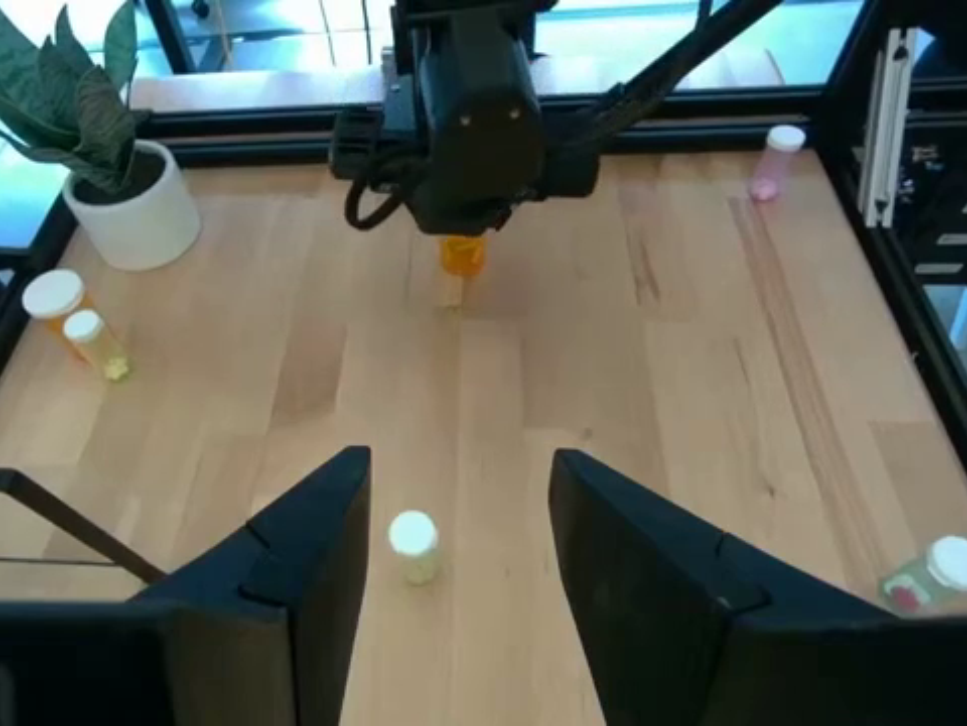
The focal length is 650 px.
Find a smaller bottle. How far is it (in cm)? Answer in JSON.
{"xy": [87, 333], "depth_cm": 48.0}
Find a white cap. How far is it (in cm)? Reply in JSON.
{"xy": [959, 565], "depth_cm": 32.8}
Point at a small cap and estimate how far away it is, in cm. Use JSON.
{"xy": [413, 535], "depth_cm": 36.6}
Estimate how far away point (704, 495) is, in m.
0.43
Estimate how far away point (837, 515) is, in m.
0.41
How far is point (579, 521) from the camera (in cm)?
9.1
